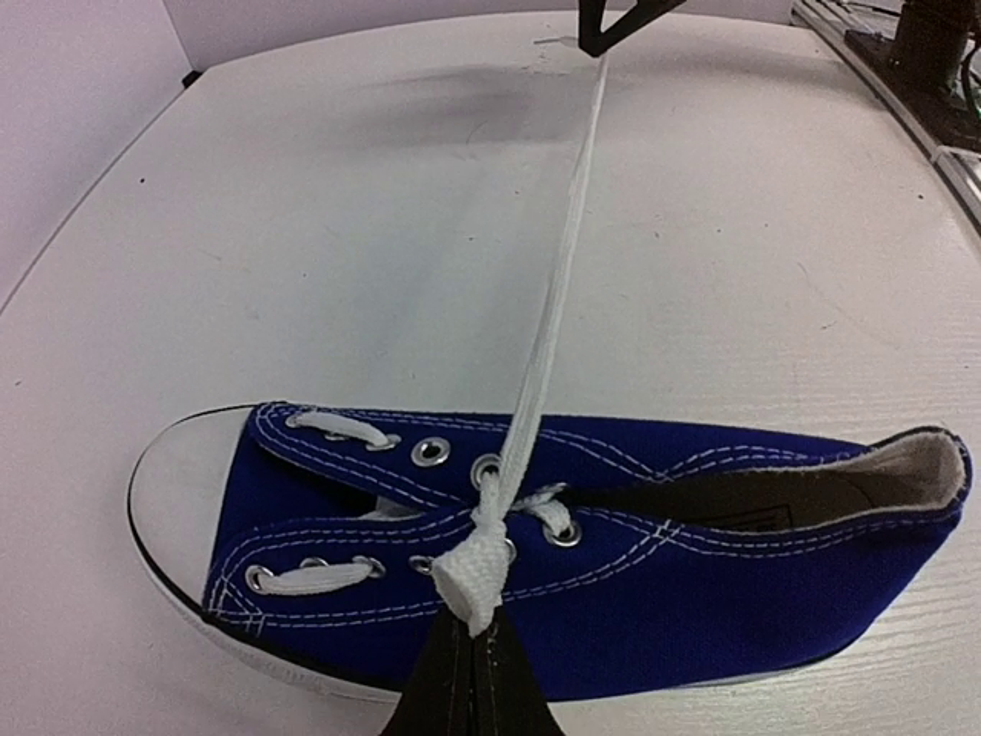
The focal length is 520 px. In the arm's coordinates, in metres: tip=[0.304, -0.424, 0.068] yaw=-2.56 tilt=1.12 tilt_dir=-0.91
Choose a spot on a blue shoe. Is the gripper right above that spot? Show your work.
Blue shoe: at (713, 552)
Spot straight below the gripper: (478, 623)
Error right in the image ~ 0.055 m
Error up in the image ~ 0.016 m
Image right, in the arm's axes = (cos(yaw), sin(yaw)) = (cos(-2.56), sin(-2.56)) = (-0.836, -0.549)
Image up, in the arm's axes = (-sin(yaw), cos(yaw)) = (0.549, -0.836)
Move = error right * image right + error up * image up = 0.055 * (-0.836, -0.549) + 0.016 * (0.549, -0.836) = (-0.037, -0.044) m
Goal = tip + move = (0.304, -0.424) + (-0.037, -0.044) = (0.267, -0.468) m
Length of the move = sqrt((-0.037)**2 + (-0.044)**2) = 0.057 m
Lined up (within 0.02 m)? 0.057 >= 0.02, so no
